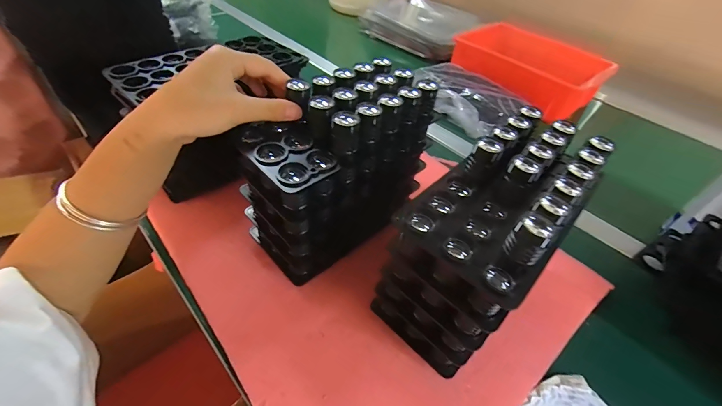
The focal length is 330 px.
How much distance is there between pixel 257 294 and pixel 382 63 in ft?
0.907

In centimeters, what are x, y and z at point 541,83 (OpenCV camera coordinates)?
(35.9, -23.9, 65.0)

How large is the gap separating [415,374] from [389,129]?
0.228 m

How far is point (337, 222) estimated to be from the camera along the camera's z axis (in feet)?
1.136

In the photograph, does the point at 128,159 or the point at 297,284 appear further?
the point at 297,284

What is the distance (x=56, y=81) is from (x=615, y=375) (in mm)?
880

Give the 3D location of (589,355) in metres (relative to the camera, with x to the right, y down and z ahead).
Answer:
(0.284, 0.190, 0.406)

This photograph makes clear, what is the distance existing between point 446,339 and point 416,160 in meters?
0.195

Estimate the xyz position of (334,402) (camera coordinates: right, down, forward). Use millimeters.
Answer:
(-23, 168, 274)

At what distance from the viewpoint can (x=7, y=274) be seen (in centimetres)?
25.2

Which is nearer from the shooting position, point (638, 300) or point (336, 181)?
point (336, 181)

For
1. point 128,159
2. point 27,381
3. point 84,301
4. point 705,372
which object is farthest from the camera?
point 705,372

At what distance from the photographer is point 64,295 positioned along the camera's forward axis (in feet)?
0.941

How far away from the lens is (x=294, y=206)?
27.6cm

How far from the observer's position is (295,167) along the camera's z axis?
0.270 m

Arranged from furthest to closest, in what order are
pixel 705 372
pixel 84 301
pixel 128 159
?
pixel 705 372
pixel 84 301
pixel 128 159

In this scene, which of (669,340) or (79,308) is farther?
(669,340)

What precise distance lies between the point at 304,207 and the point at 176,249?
0.192 metres

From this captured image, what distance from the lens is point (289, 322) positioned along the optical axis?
32.0 cm

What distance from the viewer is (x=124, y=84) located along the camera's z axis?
1.114ft

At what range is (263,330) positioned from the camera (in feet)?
1.023

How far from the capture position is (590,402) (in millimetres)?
298

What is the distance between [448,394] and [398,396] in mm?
45
